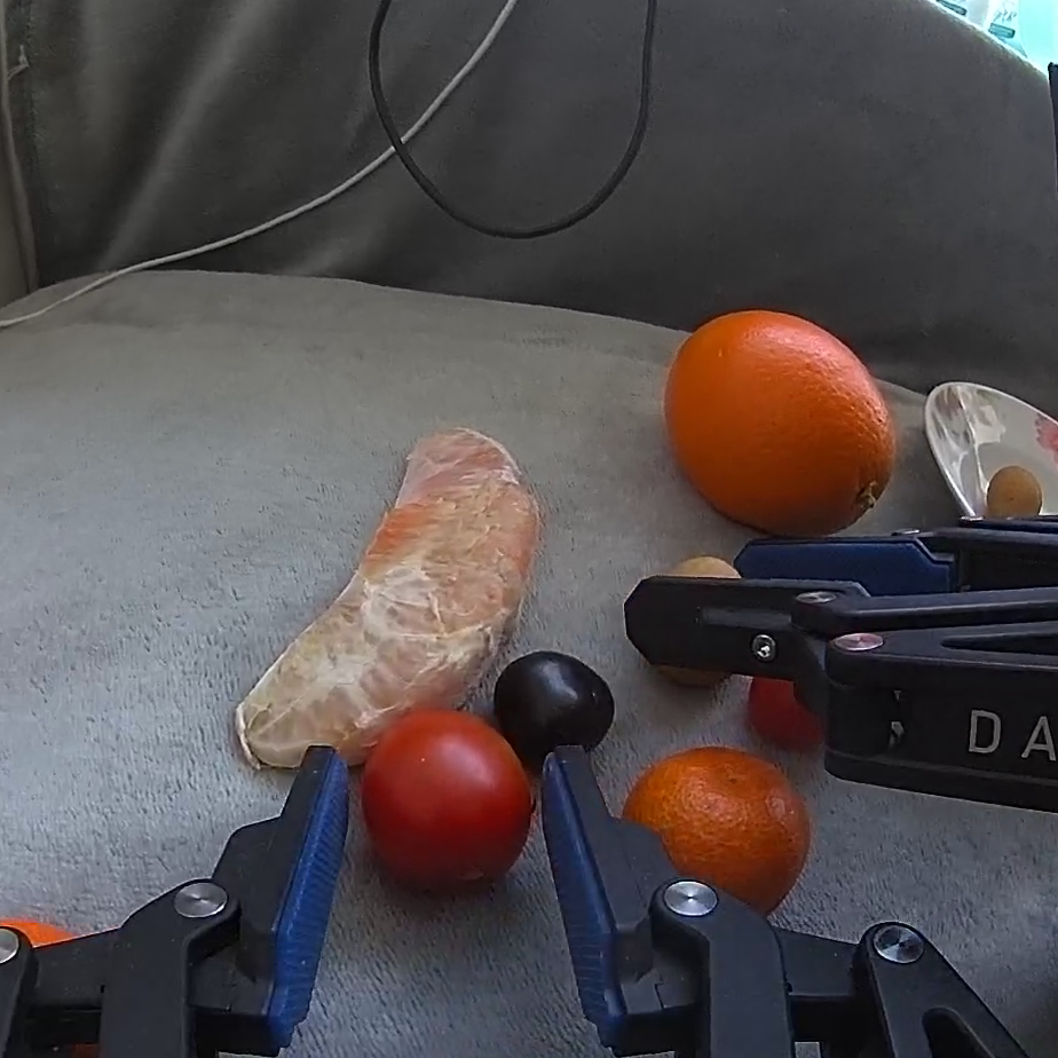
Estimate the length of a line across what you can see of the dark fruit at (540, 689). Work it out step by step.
Actual size ≈ 2.2 cm
Opposite edges: (518, 658), (581, 747)
Apparent size = √((581 - 518)² + (747 - 658)²) = 109 px
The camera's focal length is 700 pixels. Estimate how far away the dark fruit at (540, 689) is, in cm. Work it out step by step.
Distance = focal length · actual size / apparent size = 700 · 2.2 / 109 = 14.1 cm
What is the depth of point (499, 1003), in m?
0.11
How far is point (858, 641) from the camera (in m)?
0.08
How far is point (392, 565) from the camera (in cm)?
15.0
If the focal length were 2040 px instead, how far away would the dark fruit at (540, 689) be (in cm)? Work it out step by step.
Distance = focal length · actual size / apparent size = 2040 · 2.2 / 109 = 41.2 cm
